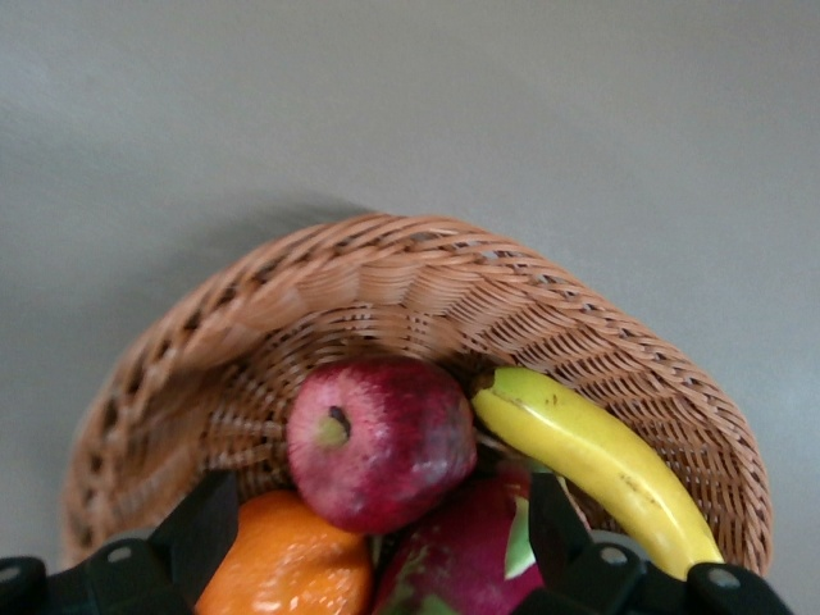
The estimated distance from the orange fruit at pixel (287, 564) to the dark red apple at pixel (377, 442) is 0.061 metres.
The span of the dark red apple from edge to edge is 0.077 metres.
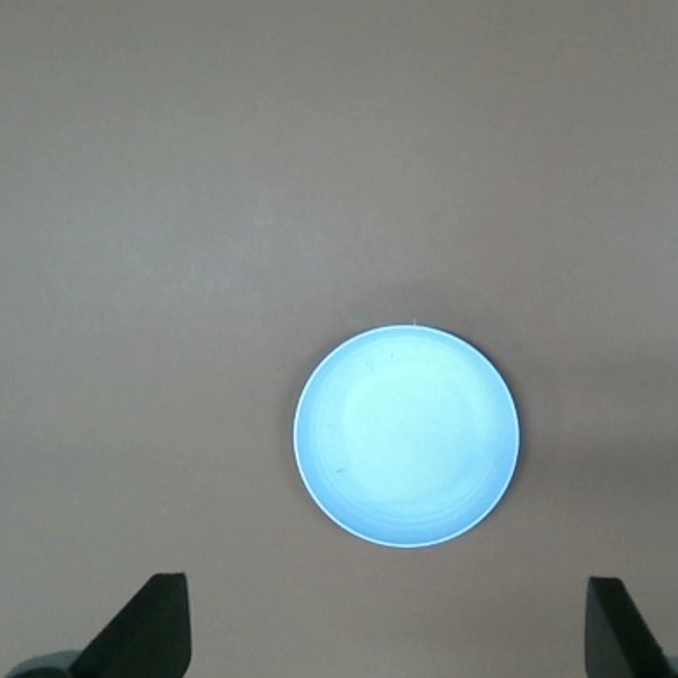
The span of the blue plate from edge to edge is 0.201 metres.
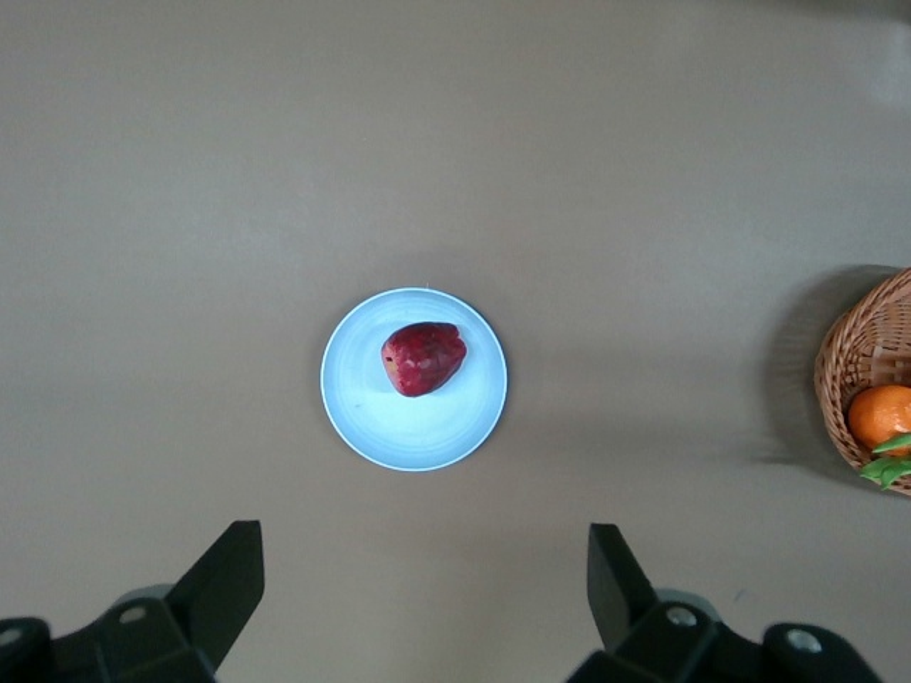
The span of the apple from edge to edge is 0.086 metres.
